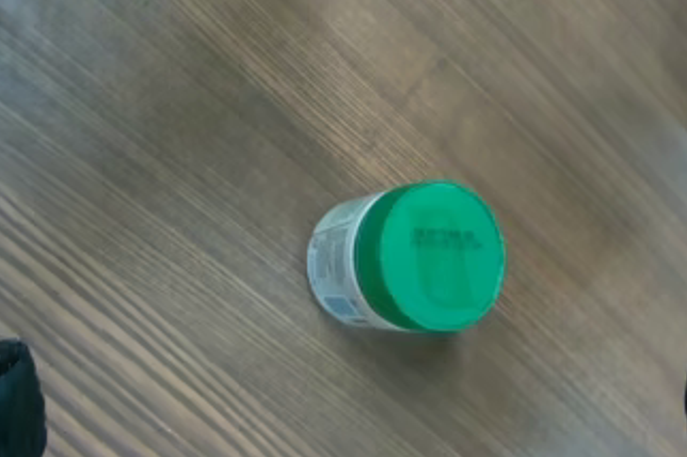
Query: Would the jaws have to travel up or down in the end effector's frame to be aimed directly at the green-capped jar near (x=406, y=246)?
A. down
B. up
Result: A. down
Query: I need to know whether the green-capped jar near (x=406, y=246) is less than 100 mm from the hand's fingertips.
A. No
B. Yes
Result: A. No
